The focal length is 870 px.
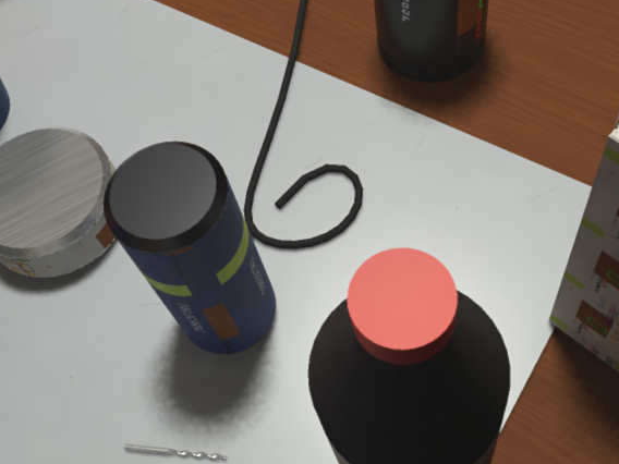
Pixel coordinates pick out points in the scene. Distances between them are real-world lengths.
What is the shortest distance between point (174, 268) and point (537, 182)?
22.7 centimetres

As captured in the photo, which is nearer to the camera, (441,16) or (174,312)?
(174,312)

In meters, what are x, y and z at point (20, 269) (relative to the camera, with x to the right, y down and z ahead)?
(-0.163, 0.021, 0.490)

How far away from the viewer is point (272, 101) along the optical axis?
21.11 inches

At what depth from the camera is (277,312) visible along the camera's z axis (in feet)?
1.551

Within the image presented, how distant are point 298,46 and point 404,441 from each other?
0.334 m

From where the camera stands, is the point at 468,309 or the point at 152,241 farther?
the point at 152,241

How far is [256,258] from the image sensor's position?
0.418 meters

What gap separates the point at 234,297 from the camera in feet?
1.339

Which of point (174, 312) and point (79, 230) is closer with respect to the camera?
point (174, 312)

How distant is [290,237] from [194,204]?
14.4 cm

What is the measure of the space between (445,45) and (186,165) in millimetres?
205

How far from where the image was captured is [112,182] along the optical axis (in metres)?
0.363

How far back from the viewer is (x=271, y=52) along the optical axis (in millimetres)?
554

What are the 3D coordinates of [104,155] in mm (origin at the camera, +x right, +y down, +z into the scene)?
(-117, -44, 494)

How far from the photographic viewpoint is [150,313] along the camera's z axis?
0.482 meters

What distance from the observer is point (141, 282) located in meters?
0.491

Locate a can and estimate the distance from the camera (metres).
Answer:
(192, 244), 0.351 metres
